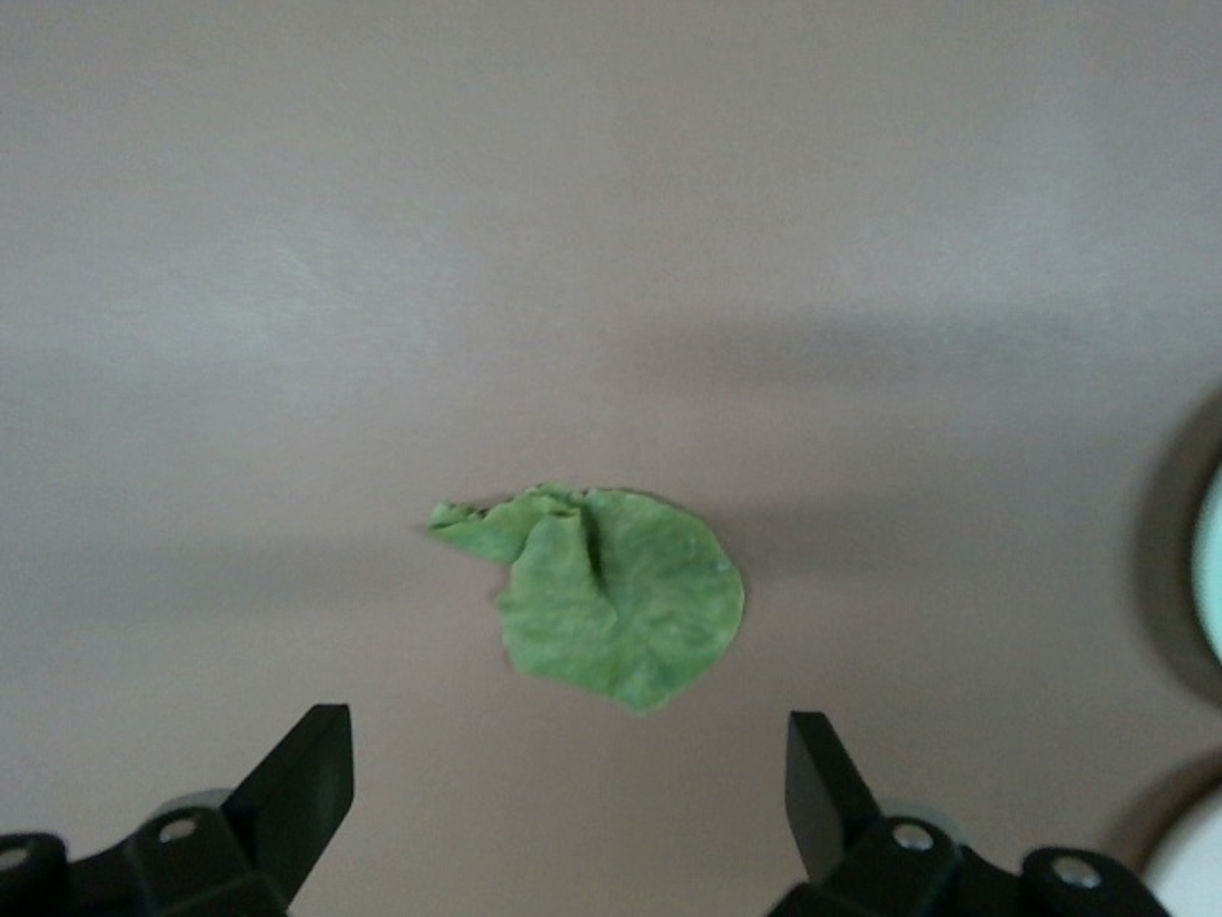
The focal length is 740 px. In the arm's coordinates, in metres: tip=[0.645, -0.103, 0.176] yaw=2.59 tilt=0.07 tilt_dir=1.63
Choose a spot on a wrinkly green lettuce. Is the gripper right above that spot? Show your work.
Wrinkly green lettuce: at (621, 600)
Going straight down, the gripper lands at: (579, 550)
Error right in the picture: about 0.018 m
Error up in the picture: about -0.028 m
Picture right, in the arm's axes = (cos(yaw), sin(yaw)) = (cos(2.59), sin(2.59)) = (-0.852, 0.524)
Picture up, in the arm's axes = (-sin(yaw), cos(yaw)) = (-0.524, -0.852)
Move = error right * picture right + error up * picture up = 0.018 * (-0.852, 0.524) + (-0.028) * (-0.524, -0.852) = (-0.001, 0.033) m
Target = tip + move = (0.645, -0.103) + (-0.001, 0.033) = (0.644, -0.070) m
Length of the move = sqrt((-0.001)^2 + 0.033^2) = 0.033 m
Lined up (within 0.02 m)? 0.033 >= 0.02, so no
